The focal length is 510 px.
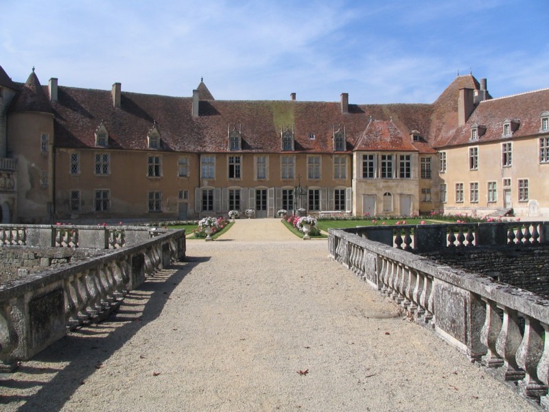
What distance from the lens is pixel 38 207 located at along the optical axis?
32.2 meters

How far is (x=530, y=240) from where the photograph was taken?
55.8 feet

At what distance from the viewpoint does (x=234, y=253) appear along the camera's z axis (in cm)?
1527

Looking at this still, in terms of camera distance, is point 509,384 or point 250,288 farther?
point 250,288

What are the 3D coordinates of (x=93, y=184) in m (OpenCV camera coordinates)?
(-12.46, -1.49, 34.94)

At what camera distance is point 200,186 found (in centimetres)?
3706

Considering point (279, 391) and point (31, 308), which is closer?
point (279, 391)

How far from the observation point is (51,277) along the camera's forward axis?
563 cm

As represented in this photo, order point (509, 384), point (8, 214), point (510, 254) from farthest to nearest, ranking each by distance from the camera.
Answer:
point (8, 214), point (510, 254), point (509, 384)

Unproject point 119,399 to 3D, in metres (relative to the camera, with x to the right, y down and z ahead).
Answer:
(-1.28, 1.60, 4.18)

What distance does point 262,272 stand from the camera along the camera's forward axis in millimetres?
11141

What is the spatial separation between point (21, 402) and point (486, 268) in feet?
46.1

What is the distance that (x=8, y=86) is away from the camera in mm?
31828

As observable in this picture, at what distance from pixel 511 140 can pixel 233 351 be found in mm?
32639

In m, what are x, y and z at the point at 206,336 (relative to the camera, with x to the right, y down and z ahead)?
(-0.81, 1.56, 6.04)

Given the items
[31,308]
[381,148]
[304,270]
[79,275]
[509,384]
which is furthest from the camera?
[381,148]

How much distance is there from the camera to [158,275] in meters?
10.9

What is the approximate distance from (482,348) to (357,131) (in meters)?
34.8

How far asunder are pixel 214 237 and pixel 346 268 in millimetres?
10644

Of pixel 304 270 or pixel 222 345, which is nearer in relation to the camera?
pixel 222 345

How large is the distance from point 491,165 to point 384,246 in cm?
2877

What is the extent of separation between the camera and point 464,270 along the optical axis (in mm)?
5605

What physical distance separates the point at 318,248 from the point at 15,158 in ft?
76.0
